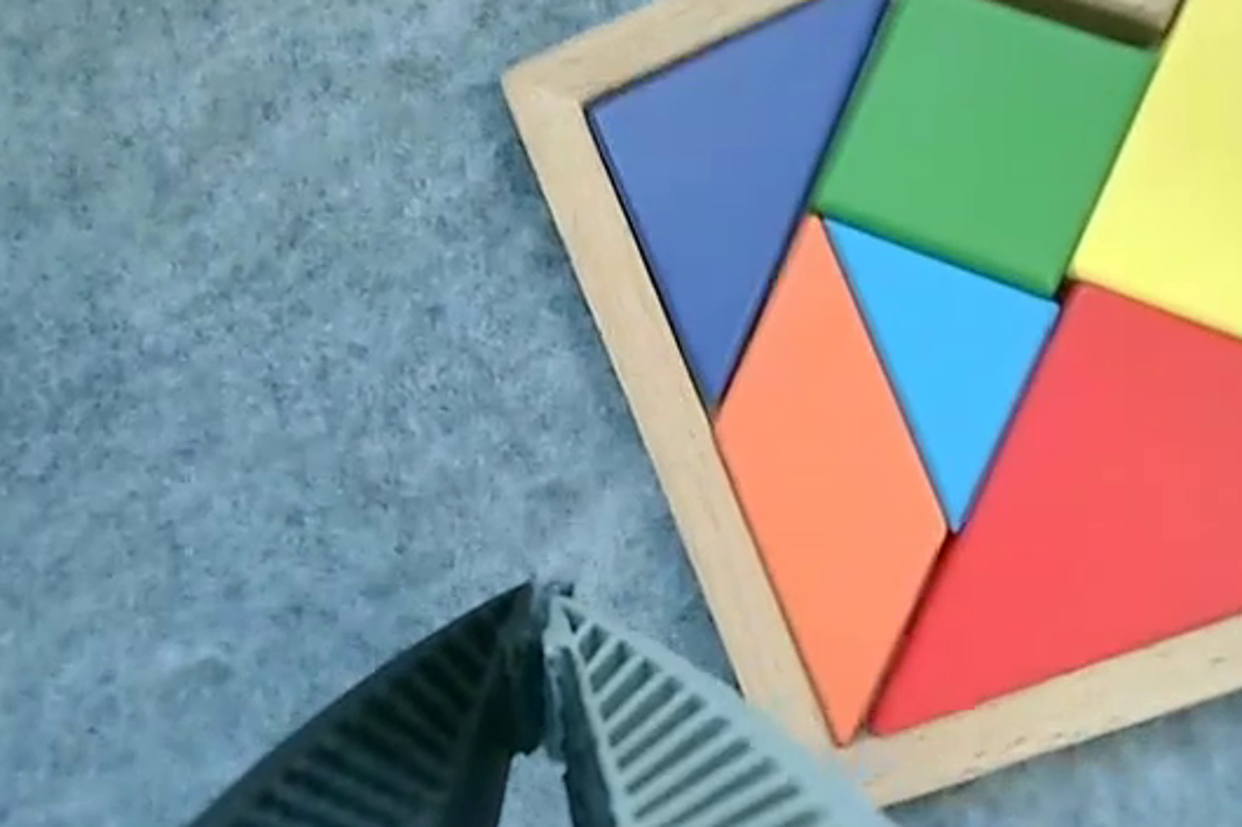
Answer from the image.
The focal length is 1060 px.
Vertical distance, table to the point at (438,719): 0.058 meters
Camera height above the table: 0.159 meters
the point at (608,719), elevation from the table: 0.057 meters
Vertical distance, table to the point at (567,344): 0.000 meters
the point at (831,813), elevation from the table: 0.069 meters
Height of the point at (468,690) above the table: 0.053 meters
